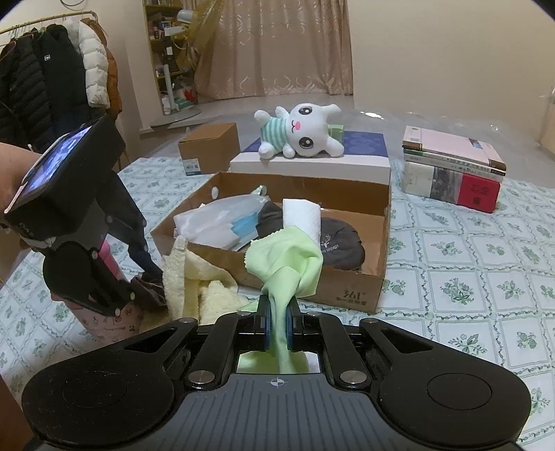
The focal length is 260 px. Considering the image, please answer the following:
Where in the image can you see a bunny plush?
[301, 132]

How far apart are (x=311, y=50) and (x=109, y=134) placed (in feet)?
6.778

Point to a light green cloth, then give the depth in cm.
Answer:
(289, 259), 14.7 cm

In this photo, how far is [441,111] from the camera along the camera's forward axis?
103.0cm

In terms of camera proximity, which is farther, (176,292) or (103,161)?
(176,292)

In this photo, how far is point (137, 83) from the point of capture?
4.652 ft

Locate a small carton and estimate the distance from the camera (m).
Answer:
(208, 147), 0.630 m

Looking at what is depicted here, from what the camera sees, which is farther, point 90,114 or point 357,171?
point 90,114

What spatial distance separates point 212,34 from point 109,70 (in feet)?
3.980

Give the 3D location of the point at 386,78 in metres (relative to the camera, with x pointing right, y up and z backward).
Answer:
(0.554, 0.810, -1.037)

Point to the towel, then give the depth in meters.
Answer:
[205,287], 0.299 meters

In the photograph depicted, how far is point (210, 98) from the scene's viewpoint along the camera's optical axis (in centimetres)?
207.3

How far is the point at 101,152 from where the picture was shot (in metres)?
0.138

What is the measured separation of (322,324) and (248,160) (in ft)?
1.742

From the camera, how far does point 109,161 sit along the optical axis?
5.81 inches

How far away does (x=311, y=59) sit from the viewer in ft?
5.470

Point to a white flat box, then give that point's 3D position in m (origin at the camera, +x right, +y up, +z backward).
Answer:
(311, 162), at (0.072, 0.160, -0.520)

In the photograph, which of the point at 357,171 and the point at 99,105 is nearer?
the point at 357,171

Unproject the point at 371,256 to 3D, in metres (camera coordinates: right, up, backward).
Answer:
(0.139, -0.024, -0.364)

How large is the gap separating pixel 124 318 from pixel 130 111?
1.806 meters

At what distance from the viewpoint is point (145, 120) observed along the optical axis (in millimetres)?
1607

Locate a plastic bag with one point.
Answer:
(215,221)

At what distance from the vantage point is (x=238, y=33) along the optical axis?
5.379ft
